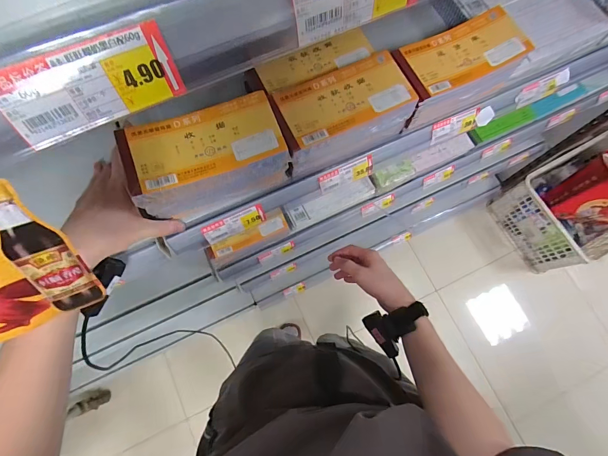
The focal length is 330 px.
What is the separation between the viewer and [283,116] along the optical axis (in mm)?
392

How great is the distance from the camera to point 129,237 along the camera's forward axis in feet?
1.265

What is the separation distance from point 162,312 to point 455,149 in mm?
877

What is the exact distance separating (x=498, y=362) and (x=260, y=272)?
5.184ft

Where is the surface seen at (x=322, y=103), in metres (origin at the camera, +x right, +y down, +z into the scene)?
(0.023, -0.152, 0.401)

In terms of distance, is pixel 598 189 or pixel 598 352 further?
pixel 598 352

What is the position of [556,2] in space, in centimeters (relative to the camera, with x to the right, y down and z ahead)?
(38.1, -34.0, 49.6)

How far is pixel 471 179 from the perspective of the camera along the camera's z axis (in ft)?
3.565

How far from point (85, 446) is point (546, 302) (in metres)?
2.050

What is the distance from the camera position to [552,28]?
1.615ft

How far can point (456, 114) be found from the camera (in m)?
0.496

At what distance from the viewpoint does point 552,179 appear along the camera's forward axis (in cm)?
149.4

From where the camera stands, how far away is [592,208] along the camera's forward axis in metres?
1.293

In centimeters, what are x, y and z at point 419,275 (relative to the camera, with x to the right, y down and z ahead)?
(50.4, 20.5, 143.4)

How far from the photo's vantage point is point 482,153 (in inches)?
31.69

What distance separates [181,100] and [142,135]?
0.159 m

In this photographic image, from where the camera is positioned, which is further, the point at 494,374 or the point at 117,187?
the point at 494,374

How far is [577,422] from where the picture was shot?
153.6cm

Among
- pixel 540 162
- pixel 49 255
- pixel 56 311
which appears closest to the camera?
pixel 49 255

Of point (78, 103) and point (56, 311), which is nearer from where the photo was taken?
point (78, 103)

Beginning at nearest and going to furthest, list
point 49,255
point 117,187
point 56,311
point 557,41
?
point 49,255 → point 56,311 → point 117,187 → point 557,41

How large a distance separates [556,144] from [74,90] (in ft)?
4.377

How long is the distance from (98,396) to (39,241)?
1458mm
